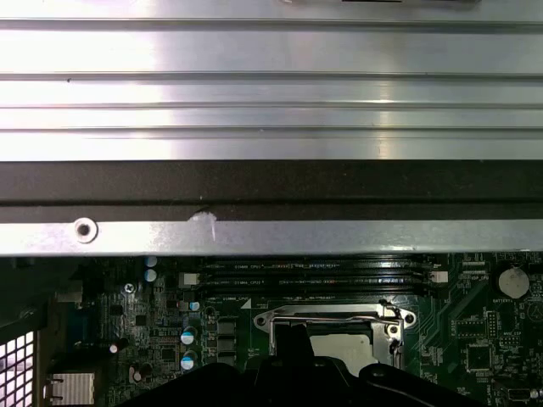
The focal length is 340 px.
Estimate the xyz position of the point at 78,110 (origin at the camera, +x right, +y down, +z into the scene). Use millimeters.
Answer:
(-137, -69, 235)

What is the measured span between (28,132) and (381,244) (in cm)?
26.3

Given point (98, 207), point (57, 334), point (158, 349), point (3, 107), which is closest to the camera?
point (98, 207)

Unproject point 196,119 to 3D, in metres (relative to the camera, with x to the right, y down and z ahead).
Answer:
(-0.054, -0.063, 0.238)

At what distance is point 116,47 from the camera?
0.237 meters

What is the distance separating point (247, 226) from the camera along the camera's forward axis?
0.213 ft

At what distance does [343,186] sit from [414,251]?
0.063 ft

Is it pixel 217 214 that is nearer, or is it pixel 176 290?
pixel 217 214

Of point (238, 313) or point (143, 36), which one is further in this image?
point (143, 36)

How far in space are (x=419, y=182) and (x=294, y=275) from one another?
0.506 ft

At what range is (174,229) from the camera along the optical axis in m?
0.065

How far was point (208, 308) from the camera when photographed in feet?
0.690

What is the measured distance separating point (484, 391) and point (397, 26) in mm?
256

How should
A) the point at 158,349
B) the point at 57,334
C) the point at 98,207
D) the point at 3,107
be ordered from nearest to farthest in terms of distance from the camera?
the point at 98,207
the point at 57,334
the point at 158,349
the point at 3,107

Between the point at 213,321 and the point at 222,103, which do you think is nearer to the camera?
the point at 213,321

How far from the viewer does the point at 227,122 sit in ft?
0.781

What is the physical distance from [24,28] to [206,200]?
26.9cm

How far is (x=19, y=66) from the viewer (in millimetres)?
235

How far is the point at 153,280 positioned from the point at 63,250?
0.480 feet

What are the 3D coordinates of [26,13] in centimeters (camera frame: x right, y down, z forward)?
(-17.5, -13.9, 23.7)

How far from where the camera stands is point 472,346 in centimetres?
21.3

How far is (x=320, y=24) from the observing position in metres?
0.242

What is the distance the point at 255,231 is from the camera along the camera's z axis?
65 millimetres
